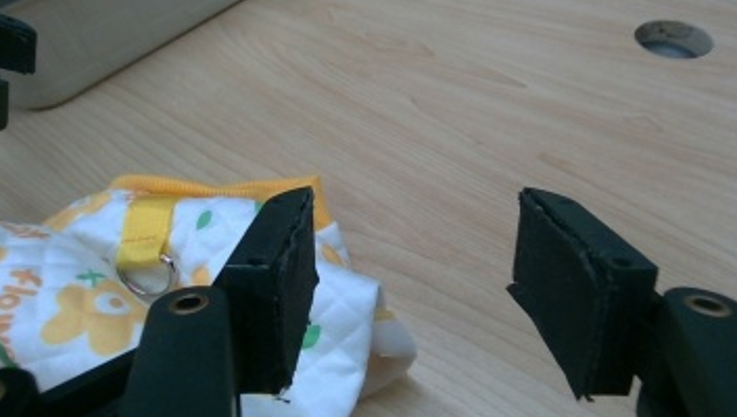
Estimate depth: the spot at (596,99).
The camera's distance to the spot at (596,99) comes out to 27.9 cm.
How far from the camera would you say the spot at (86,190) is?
Along the camera's viewing axis, the spot at (86,190) is 27.4 cm out.
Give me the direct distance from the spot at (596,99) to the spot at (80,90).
The real-world distance between the spot at (596,99) and the spot at (80,90) is approximately 35.9 cm.
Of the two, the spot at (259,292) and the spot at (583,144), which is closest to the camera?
From the camera's viewpoint, the closer of the spot at (259,292) and the spot at (583,144) is the spot at (259,292).
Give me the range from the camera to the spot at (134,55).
The spot at (134,55) lies at roughly 35.1 cm from the camera.
